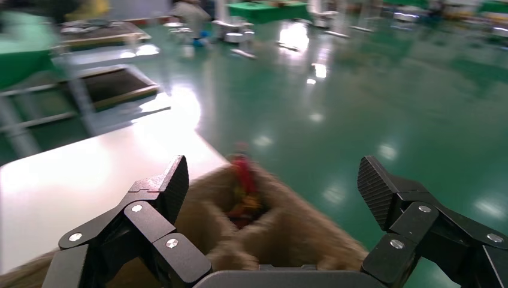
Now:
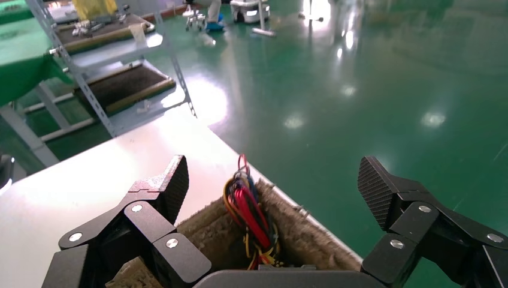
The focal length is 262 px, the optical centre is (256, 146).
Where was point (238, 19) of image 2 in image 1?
[221, 37]
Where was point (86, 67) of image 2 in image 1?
[80, 65]
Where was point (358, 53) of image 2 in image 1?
[328, 83]
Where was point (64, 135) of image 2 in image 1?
[35, 127]
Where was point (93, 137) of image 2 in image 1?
[68, 130]
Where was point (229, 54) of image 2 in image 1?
[209, 69]
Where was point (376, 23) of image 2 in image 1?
[345, 60]
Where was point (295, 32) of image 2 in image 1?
[272, 58]
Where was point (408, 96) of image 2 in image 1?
[364, 127]
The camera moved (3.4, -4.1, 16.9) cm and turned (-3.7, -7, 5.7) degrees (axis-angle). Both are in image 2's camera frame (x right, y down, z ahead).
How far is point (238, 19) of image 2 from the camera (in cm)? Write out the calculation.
In image 1: (221, 37)
Lens distortion: small
Without the rotation = (221, 37) rotated by (3.7, 7, -5.7) degrees = (241, 21)
Disparity in x = 241 - 238 = 3 px, too small to triangulate
Depth by eye ≈ 445.7 cm
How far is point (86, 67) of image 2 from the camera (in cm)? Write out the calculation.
In image 1: (80, 65)
Lens distortion: small
Without the rotation = (80, 65) rotated by (3.7, 7, -5.7) degrees = (113, 68)
Disparity in x = 113 - 86 = 27 px
Pixels from centre = 113 - 256 = -143 px
Depth = (focal length * move right - pixels from centre * move ahead) / disparity = (262 * 3.4 - (-143) * 16.9) / 27 = (890.8 - (-2416.7)) / 27 = 3307.5 / 27 = 122.5 cm
